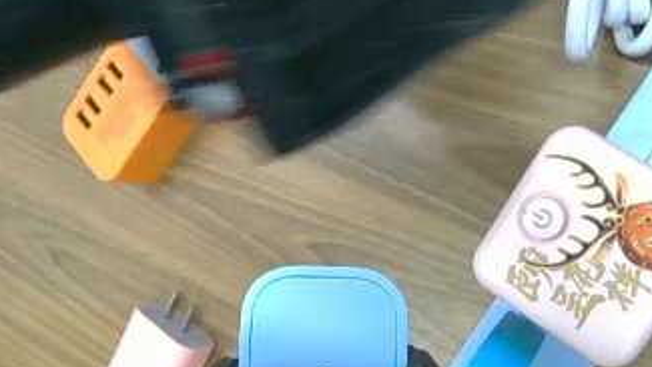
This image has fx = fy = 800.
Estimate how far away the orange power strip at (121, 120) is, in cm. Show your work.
Actual size ≈ 6.0 cm
Opposite edges: (84, 81), (167, 168)
Size in pixels = √((167 − 84)² + (168 − 81)²) = 120 px
Depth = focal length × actual size ÷ size in pixels = 800 × 6.0 ÷ 120 = 40.0 cm
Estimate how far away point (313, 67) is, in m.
0.179
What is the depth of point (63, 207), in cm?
45.4
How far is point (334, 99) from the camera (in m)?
0.184
